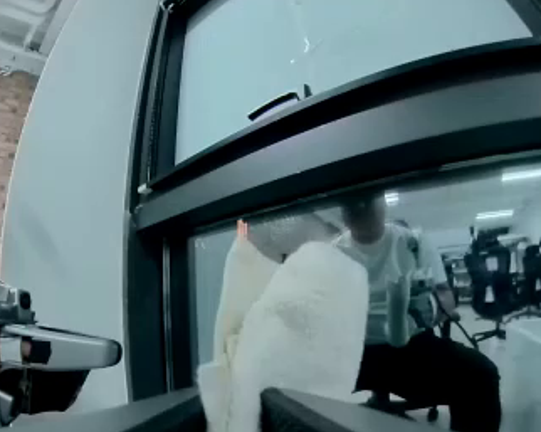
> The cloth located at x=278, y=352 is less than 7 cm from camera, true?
No.
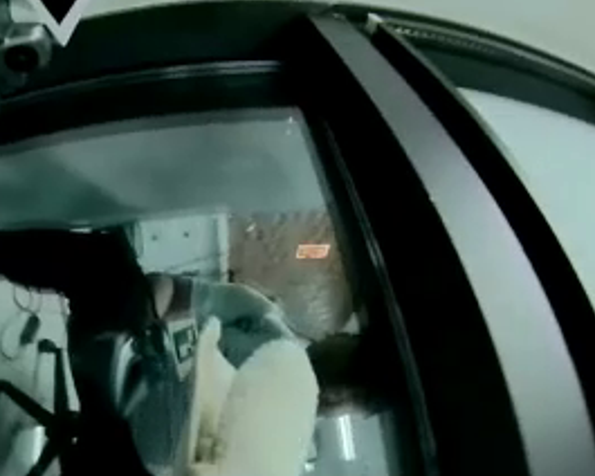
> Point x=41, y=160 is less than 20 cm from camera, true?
No.
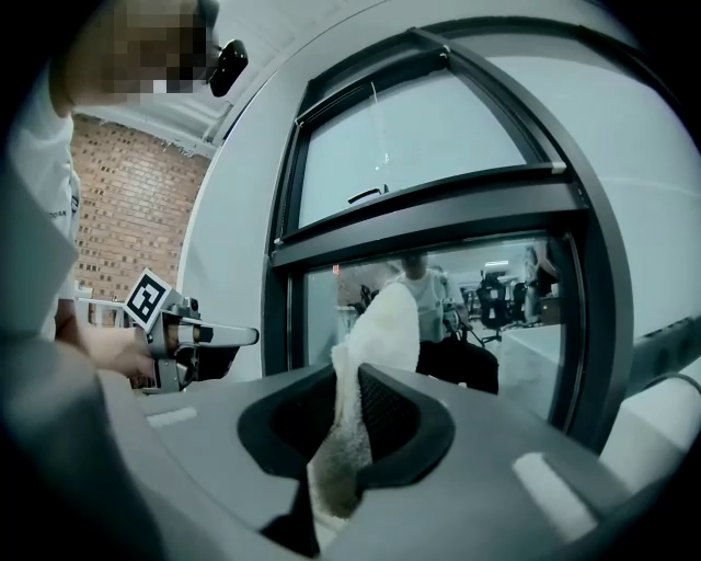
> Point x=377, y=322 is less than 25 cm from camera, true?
Yes.
